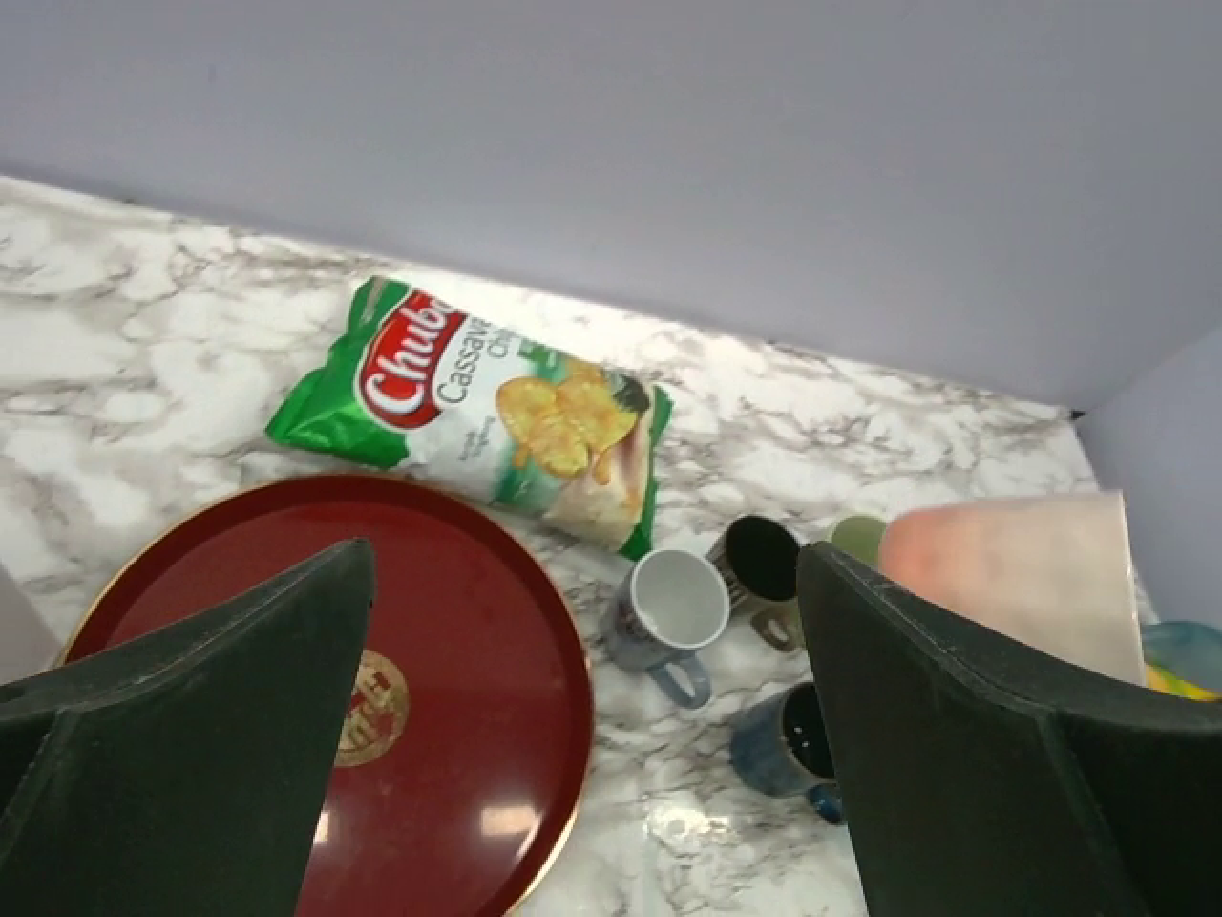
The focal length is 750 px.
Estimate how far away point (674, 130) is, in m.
0.566
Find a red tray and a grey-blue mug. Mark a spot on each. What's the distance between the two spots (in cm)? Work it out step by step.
Red tray: pixel (468, 730), depth ≈ 47.2 cm
Grey-blue mug: pixel (669, 610), depth ≈ 51.7 cm
Gap across the image ≈ 14.7 cm
Depth gap = 51.7 - 47.2 = 4.5 cm
Distance = sqrt(gap across the image^2 + depth gap^2) = sqrt(14.7^2 + 4.5^2) = 15.4 cm
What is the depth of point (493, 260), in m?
0.666
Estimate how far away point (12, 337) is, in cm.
50.0
